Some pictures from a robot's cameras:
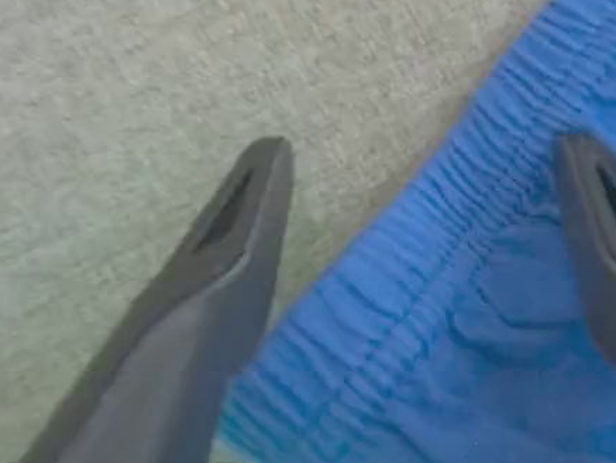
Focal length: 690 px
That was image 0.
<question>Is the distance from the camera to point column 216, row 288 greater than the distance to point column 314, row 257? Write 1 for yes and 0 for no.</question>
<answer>0</answer>
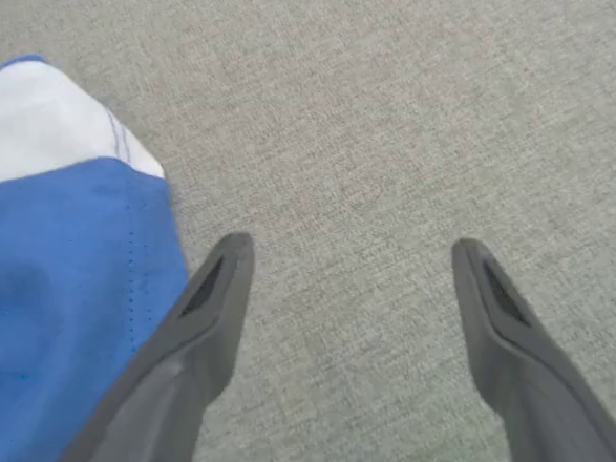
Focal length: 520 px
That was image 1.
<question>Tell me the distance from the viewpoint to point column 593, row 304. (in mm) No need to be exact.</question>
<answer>128 mm</answer>
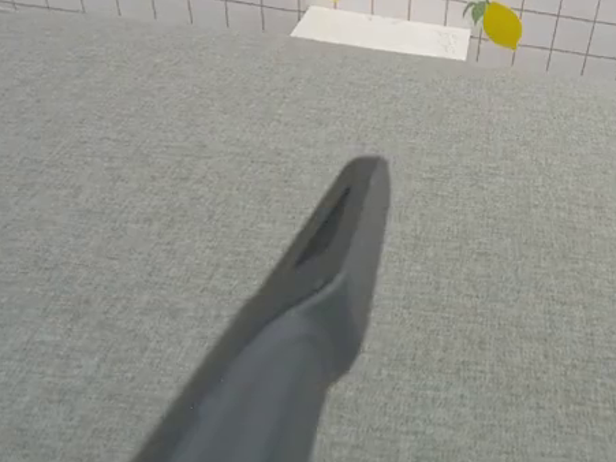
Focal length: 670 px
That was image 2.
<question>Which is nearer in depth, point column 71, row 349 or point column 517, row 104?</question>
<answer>point column 71, row 349</answer>
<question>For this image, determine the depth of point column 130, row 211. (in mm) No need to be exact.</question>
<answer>267 mm</answer>
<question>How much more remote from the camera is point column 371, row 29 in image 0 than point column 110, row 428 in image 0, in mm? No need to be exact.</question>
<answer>45 mm</answer>
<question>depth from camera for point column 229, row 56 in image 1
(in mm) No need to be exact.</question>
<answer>183 mm</answer>
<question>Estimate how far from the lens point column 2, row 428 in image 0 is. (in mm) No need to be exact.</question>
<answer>127 mm</answer>
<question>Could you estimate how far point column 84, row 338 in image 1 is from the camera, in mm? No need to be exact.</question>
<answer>135 mm</answer>
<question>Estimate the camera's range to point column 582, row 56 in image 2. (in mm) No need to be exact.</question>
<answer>811 mm</answer>
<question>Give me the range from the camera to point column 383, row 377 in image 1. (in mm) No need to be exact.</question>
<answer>131 mm</answer>
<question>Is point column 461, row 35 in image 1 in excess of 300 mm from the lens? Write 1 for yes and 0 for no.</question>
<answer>0</answer>
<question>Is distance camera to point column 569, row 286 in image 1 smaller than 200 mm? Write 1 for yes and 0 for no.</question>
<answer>1</answer>
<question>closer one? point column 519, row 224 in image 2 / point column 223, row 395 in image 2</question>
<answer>point column 223, row 395 in image 2</answer>
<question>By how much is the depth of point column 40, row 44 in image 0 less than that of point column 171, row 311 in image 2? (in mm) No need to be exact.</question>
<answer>107 mm</answer>
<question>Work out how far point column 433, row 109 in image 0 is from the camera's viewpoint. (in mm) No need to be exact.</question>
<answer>115 mm</answer>
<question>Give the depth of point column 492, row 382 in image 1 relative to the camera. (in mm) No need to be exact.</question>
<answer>85 mm</answer>
